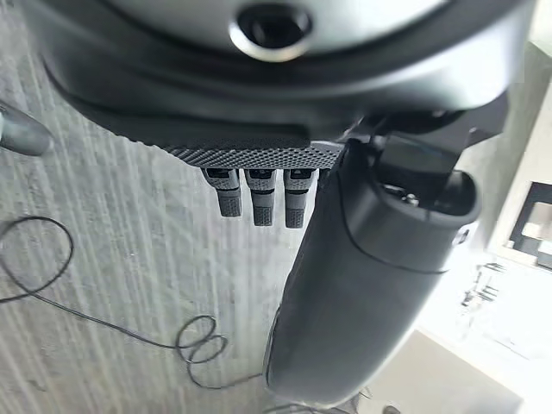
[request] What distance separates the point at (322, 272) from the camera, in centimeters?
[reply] 6.7 centimeters
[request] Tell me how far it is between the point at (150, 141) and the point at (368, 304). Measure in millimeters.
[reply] 68 millimeters
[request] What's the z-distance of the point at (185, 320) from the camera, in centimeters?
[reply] 75.6 centimeters
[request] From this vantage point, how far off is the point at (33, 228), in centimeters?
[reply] 50.2 centimeters
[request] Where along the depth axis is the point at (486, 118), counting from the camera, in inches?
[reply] 2.1 inches
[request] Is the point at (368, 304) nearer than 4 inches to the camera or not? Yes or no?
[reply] Yes
